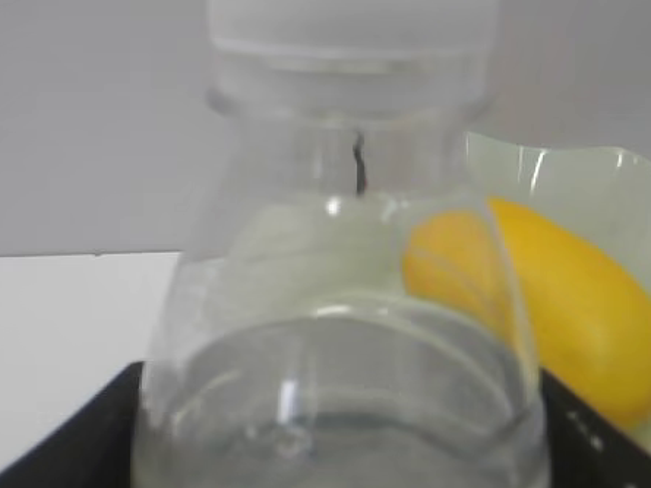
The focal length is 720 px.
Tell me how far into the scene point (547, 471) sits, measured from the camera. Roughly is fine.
About 0.10m
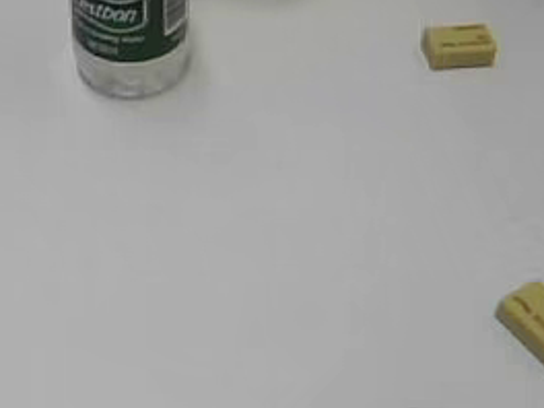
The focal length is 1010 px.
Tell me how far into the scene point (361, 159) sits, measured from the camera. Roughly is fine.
About 0.49m
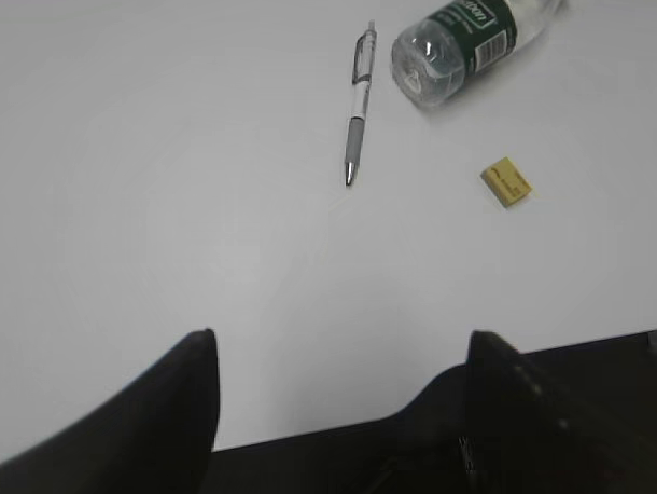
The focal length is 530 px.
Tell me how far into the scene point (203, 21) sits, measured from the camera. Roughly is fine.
About 0.44m
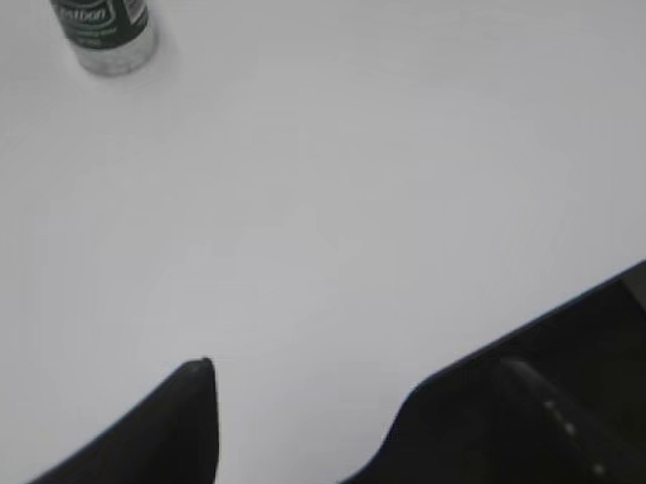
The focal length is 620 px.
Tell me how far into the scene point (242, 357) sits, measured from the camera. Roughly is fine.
About 0.34m
